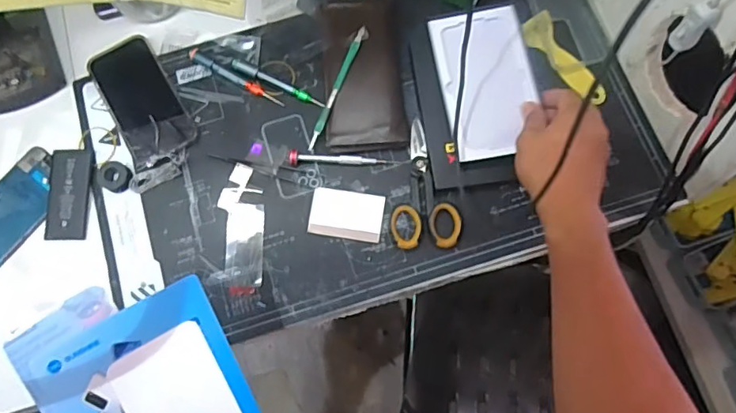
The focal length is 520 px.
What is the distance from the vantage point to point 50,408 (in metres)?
0.336

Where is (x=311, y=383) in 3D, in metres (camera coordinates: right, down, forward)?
(-0.134, 0.415, 1.241)

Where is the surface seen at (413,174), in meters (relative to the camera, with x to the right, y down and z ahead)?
(0.046, -0.034, 0.551)

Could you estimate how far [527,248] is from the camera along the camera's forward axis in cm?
53.8

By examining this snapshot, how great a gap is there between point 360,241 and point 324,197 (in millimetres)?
59

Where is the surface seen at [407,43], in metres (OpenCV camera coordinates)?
(0.044, -0.185, 0.589)

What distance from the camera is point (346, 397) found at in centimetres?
123.6

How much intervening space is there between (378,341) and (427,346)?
15.36 inches

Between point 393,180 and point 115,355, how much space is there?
31.0cm

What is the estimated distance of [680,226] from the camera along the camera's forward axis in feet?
3.267

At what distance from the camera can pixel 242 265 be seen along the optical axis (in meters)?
0.538

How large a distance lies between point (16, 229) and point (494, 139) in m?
0.516

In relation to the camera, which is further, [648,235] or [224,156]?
[648,235]

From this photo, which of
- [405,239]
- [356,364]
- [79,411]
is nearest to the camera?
[79,411]

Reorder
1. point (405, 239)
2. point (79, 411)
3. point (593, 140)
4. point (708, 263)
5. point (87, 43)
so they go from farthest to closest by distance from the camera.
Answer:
point (708, 263) > point (87, 43) > point (405, 239) > point (593, 140) > point (79, 411)

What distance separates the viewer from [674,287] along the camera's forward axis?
1.008 m

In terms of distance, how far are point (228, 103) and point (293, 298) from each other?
9.01 inches

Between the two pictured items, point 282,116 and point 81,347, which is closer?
point 81,347

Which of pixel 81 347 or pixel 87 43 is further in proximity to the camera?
pixel 87 43

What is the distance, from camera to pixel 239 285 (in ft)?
1.734

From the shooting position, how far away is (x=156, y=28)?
587 millimetres

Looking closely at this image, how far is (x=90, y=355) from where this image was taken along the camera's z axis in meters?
0.353

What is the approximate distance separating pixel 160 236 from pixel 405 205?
0.847 feet
